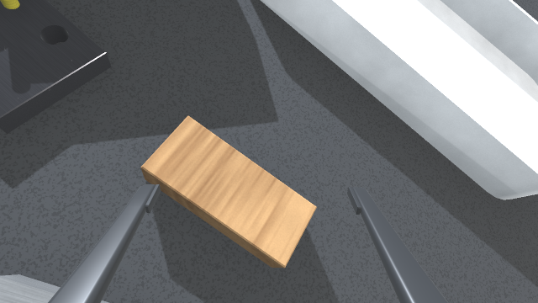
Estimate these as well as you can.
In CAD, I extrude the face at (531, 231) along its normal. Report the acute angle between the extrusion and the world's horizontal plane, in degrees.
90°.
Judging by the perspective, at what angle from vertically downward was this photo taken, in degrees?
27°.
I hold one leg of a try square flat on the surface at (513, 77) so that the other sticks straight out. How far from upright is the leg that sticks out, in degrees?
0°.
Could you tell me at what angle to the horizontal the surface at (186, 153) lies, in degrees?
0°.
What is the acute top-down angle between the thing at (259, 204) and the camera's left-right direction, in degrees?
32°.
